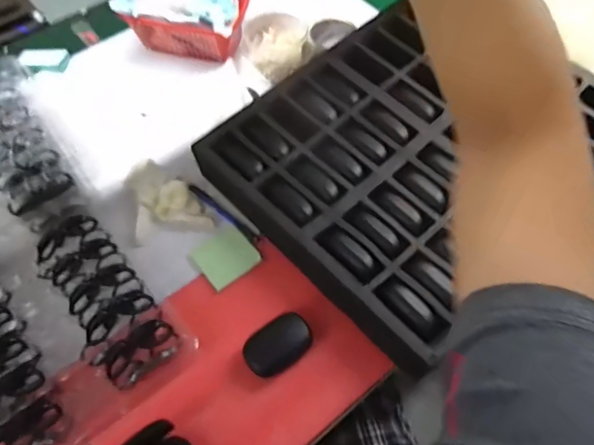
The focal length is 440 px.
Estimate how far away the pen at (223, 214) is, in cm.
65.0
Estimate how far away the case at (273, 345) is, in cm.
54.8
